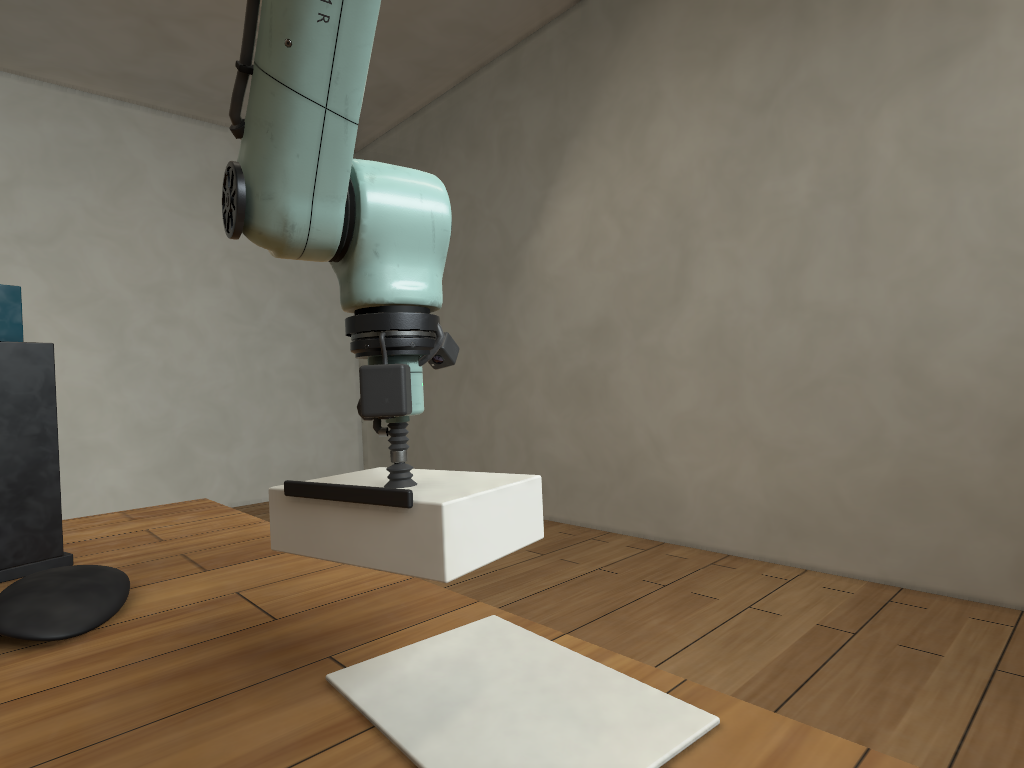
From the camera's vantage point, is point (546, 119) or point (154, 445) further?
point (154, 445)

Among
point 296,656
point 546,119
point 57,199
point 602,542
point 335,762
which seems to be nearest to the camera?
point 335,762

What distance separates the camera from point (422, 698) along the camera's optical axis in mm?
447

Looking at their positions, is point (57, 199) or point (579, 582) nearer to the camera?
point (579, 582)

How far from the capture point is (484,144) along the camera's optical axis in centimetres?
473.0

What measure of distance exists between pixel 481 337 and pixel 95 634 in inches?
168.48

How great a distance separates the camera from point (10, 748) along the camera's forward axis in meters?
0.416

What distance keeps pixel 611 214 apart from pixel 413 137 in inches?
101.34

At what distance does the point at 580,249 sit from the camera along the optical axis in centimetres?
402.8

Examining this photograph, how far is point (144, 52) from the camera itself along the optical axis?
430.1 centimetres

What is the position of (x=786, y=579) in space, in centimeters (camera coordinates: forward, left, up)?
(287.2, -135.2, -96.3)

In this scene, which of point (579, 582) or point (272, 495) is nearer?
point (272, 495)

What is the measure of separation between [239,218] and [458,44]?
472.4cm

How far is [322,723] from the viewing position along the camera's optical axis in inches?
16.88

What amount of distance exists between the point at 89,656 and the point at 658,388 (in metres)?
3.325

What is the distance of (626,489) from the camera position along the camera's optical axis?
12.507 ft

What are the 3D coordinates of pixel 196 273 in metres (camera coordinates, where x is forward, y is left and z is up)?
(5.322, 2.879, 1.008)

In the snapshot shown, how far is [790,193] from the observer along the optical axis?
2992 mm

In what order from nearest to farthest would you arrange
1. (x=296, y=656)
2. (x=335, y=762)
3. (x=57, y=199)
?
(x=335, y=762), (x=296, y=656), (x=57, y=199)

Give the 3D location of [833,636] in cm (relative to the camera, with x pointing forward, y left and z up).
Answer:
(223.5, -123.2, -96.7)

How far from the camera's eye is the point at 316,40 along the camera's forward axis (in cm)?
32.1

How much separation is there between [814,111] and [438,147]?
10.613 feet

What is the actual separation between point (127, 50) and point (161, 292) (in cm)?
186.7
